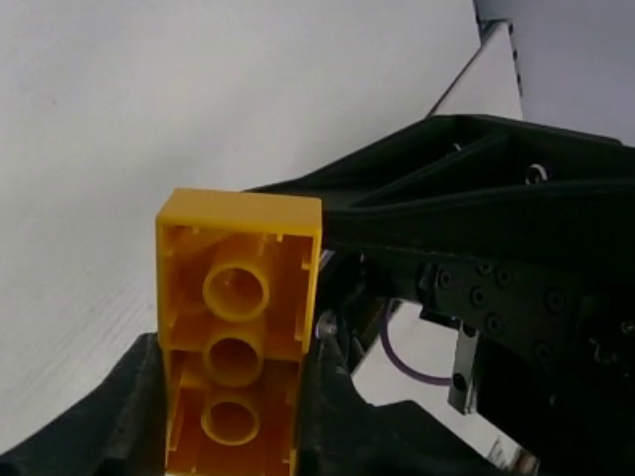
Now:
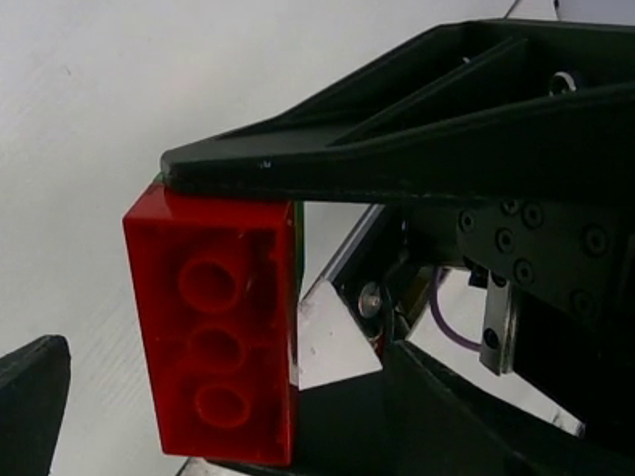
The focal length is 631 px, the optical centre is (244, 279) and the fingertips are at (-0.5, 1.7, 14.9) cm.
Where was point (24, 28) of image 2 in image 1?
[15, 59]
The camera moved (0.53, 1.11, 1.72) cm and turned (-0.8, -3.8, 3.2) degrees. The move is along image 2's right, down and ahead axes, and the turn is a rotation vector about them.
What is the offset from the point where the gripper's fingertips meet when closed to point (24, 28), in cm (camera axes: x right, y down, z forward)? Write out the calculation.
Same point in image 1: (15, 59)
Lens distortion: small
Without the rotation = (15, 59) rotated by (0.8, 3.8, -3.2) degrees = (48, 66)
Parallax in y = 66 − 28 = 38 px
Pixels from centre = 66 − 279 = -213 px
Depth = (focal length × move down − pixels from centre × move ahead) / parallax = (631 × 1.11 − (-213) × 1.72) / 38 = (700.41 − (-366.36)) / 38 = 1066.77 / 38 = 28.1 cm
Right of the camera ≈ -9.9 cm
Down from the camera ≈ -11.4 cm
From the fingertips = (right, down, depth) − fingertips = (-9.9, -11.4, 28.1) − (-0.5, 1.7, 14.9) = (-9.4, -13.1, 13.2) cm
Is that point where the fingertips would close? no
